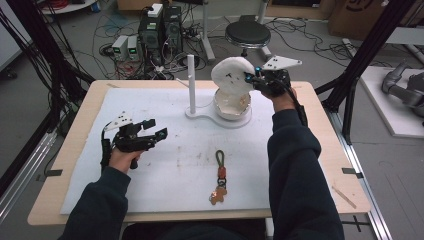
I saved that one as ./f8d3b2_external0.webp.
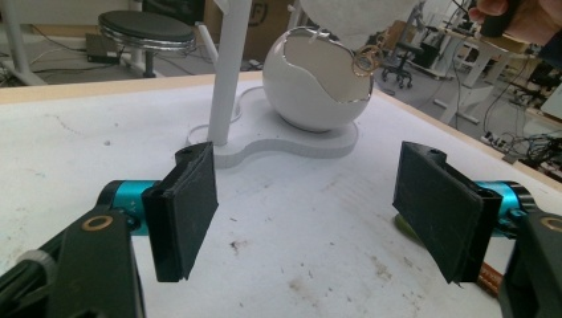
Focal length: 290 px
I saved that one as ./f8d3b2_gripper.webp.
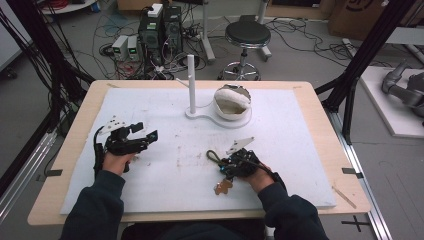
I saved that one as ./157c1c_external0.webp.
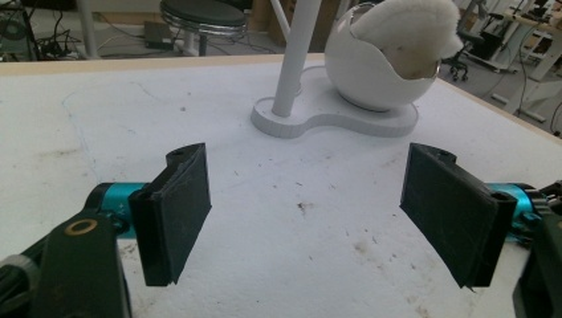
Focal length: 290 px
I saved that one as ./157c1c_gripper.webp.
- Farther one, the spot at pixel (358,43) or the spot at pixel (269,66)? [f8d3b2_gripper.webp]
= spot at pixel (269,66)
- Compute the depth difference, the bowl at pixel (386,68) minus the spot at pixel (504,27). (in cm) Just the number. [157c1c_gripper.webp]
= -311.5
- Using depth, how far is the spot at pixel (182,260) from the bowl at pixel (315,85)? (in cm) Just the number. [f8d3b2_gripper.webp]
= 25.1
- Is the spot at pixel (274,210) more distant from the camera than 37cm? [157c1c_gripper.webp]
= No.
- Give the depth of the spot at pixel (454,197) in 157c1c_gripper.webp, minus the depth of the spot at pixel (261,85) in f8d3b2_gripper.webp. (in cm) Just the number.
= -38.8
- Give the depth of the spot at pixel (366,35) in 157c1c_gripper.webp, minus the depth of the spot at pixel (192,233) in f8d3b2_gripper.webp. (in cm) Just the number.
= 21.4
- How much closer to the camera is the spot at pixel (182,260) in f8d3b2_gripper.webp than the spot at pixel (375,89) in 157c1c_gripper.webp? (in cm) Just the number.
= 24.1
